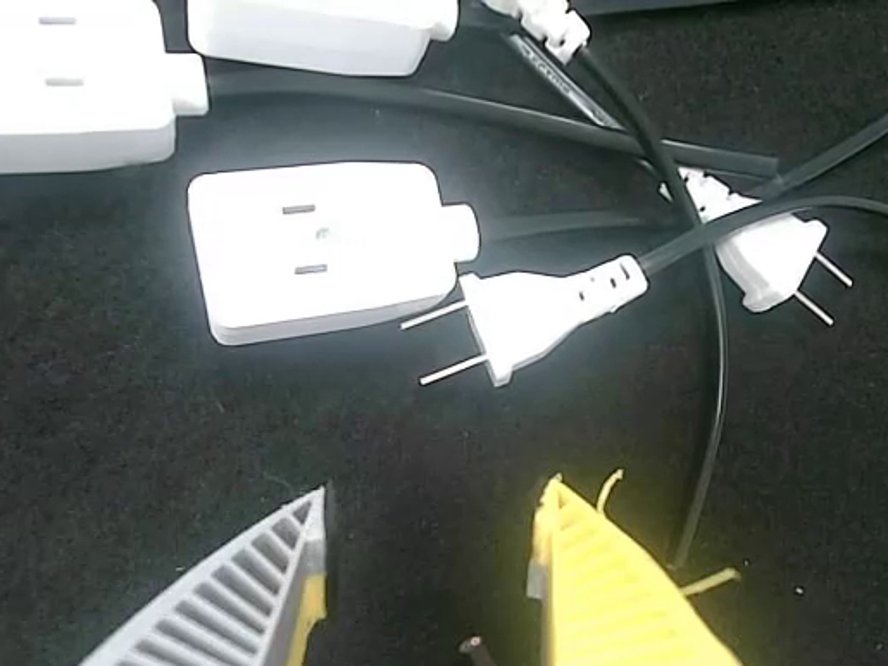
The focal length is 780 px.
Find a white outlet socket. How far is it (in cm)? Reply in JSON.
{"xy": [319, 247], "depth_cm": 15.0}
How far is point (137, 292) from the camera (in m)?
0.162
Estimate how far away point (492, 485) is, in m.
0.173
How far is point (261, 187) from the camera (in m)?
0.149
